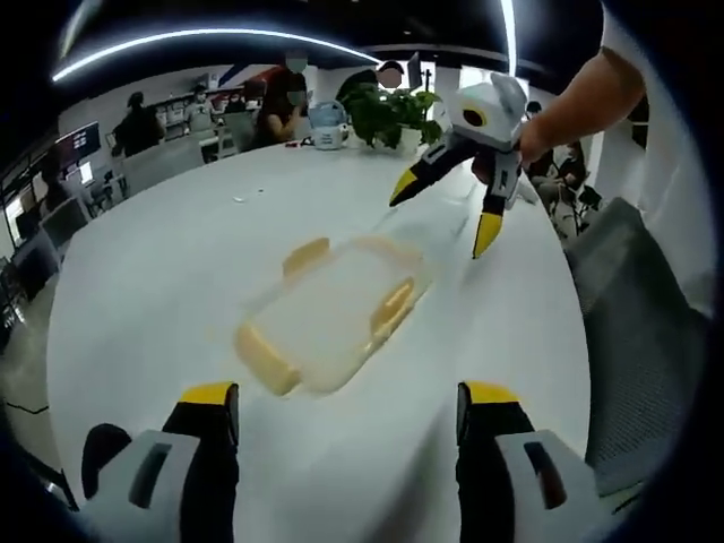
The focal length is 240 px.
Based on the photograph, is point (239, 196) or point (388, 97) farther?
point (388, 97)

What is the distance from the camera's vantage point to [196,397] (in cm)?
7.3

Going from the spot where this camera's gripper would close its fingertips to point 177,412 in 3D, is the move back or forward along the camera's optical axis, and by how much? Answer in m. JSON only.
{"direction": "back", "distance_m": 0.062}

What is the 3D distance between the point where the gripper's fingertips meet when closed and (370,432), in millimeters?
48

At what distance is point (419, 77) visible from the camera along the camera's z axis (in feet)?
5.23

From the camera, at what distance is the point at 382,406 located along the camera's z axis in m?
0.14

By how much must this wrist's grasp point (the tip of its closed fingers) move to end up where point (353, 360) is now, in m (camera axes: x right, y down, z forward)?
(-0.001, 0.012, 0.044)

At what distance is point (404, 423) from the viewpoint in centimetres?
13.0

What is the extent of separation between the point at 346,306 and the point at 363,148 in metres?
0.88

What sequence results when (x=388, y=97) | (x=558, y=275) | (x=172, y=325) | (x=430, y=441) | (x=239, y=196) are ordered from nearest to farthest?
(x=430, y=441) < (x=172, y=325) < (x=558, y=275) < (x=239, y=196) < (x=388, y=97)

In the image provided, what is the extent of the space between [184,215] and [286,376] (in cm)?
40.9

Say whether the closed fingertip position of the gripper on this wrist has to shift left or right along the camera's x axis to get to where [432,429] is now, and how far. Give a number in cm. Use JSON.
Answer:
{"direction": "right", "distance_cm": 5.1}

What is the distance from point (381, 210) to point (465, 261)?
0.539 ft

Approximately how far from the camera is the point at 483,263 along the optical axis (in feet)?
0.90

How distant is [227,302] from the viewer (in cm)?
20.5

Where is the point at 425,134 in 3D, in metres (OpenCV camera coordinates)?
(0.245, -0.508, 0.735)

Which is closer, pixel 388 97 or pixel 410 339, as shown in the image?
pixel 410 339

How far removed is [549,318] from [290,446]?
0.900 feet

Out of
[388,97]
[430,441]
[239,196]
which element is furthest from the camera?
[388,97]

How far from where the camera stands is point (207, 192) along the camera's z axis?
46.5 centimetres

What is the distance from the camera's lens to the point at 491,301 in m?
0.22

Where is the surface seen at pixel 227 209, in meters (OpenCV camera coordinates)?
(-0.235, -0.117, 0.377)

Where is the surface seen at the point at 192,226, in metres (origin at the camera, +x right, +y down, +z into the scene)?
(-0.277, -0.080, 0.328)

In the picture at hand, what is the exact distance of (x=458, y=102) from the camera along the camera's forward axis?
18.0 centimetres

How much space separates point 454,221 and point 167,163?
53.87 inches

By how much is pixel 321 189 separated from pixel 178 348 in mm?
383

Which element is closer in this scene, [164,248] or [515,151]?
[515,151]
